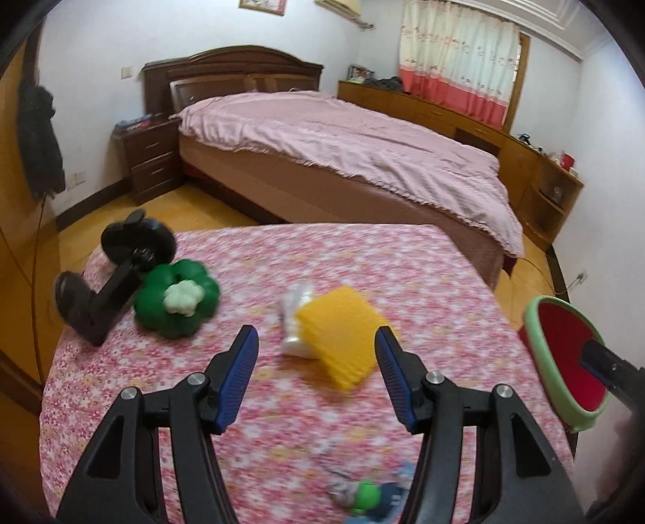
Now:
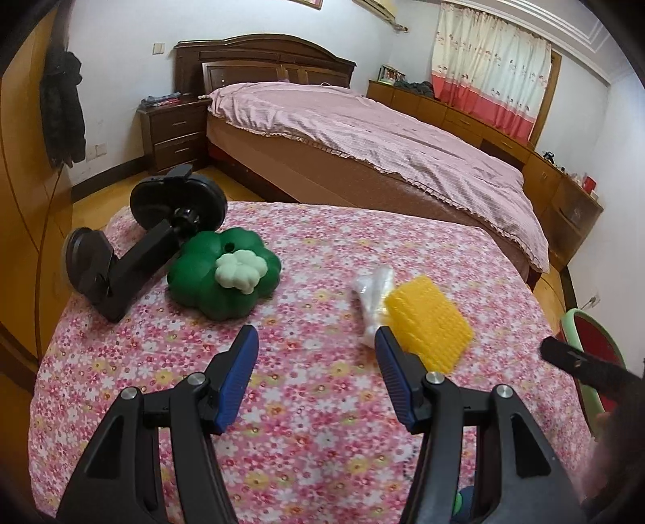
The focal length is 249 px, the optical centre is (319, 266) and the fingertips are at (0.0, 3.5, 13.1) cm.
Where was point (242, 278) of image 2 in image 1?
[182, 305]
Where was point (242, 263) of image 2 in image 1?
[183, 292]
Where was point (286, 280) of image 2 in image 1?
[227, 300]
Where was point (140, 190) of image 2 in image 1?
[106, 235]
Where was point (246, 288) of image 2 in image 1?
[186, 312]
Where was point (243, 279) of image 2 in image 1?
[182, 305]
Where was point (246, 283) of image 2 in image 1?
[185, 309]
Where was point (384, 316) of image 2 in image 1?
[299, 327]
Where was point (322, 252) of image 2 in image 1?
[260, 272]
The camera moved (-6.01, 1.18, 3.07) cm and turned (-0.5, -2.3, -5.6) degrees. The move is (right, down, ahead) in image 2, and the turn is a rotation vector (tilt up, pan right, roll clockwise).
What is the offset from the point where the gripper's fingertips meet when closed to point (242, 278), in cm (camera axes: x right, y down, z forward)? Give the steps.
Same point in image 1: (182, 305)
Lens distortion: too large to triangulate
Estimated depth ≈ 16.1 cm
Right of the camera = (x − centre x) × depth ÷ focal length = (242 − 319) × 16.1 ÷ 249 = -5.0 cm
Down from the camera = (y − centre y) × depth ÷ focal length = (278 − 266) × 16.1 ÷ 249 = 0.8 cm
From the fingertips = (right, down, depth) − fingertips = (-5.0, 0.8, 16.1) − (0.0, 3.5, 13.1) = (-5.0, -2.7, 3.0) cm
If I closed now, would that point be between the fingertips? no
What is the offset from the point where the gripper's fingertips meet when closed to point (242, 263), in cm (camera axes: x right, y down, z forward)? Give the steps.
Same point in image 1: (183, 292)
Lens distortion: too large to triangulate
Estimated depth ≈ 17.1 cm
Right of the camera ≈ -5.5 cm
Down from the camera ≈ -0.2 cm
From the fingertips = (right, down, depth) − fingertips = (-5.5, -0.2, 17.1) − (0.0, 3.5, 13.1) = (-5.5, -3.7, 4.0) cm
If I closed now, would that point be between the fingertips? no
